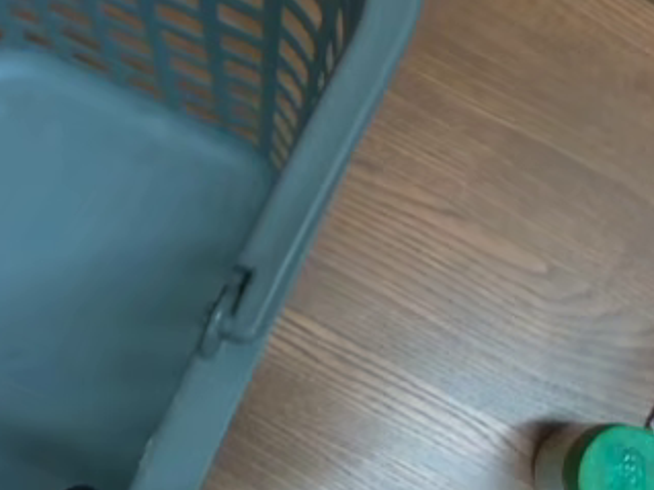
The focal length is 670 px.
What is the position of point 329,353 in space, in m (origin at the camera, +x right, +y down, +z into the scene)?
(0.003, 0.075, 0.463)

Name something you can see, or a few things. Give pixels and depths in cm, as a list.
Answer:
- grey basket (19, 189): 48.2 cm

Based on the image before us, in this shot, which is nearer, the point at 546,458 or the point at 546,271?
the point at 546,458

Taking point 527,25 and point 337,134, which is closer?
point 337,134

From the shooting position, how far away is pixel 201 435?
7.56 inches

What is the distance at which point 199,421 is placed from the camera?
19.3 centimetres

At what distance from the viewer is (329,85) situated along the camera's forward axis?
0.21 metres

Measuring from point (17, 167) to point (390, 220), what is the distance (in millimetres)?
248

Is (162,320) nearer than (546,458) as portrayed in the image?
No

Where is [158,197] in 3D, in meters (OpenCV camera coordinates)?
(-0.110, -0.031, 0.482)

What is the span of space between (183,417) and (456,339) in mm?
305

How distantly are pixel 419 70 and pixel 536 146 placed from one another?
4.23 inches

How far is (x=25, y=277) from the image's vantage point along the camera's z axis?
468 mm

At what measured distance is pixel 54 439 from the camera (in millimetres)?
443

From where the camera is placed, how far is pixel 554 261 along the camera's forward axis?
1.587ft

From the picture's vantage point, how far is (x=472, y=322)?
0.47m

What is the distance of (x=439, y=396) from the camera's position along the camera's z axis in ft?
1.50

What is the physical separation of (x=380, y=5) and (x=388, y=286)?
27.9 centimetres
